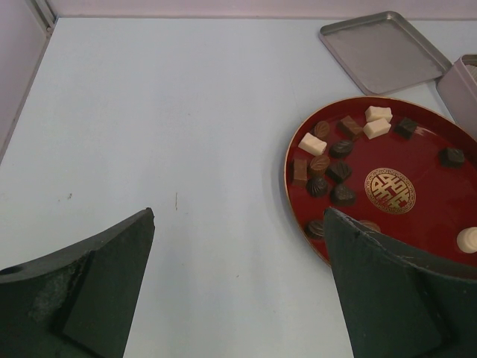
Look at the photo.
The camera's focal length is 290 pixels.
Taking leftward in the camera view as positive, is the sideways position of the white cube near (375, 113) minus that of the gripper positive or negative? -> negative
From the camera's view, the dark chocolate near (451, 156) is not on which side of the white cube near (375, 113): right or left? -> left
